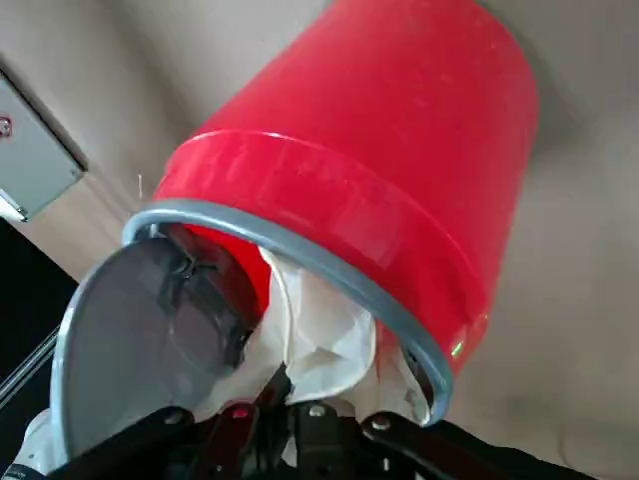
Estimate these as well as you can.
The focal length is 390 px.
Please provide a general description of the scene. A red cylindrical bin with a grey rim appears tilted in the view, with its round lid hanging open. Crumpled white material is visible at its mouth, near the black gripper at the bottom of the image. The background is a plain beige surface, with part of a grey object at the left edge.
how far apart the spot located at (321, 345) and the spot at pixel (22, 127)
Tell me briefly. Around 0.609 m.
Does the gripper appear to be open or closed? The gripper appears to be closed.
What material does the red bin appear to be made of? Smooth, glossy plastic
The spot at pixel (589, 280) is how far from the camera? Tell me briefly. Roughly 0.343 m from the viewpoint.
Which is the more distant of the spot at pixel (544, 382) and the spot located at (321, 345)? Answer in a sentence. The spot at pixel (544, 382) lies farther out.
Guess how far the spot at pixel (98, 342) is from the lens. Tell me briefly. 0.140 m, roughly.
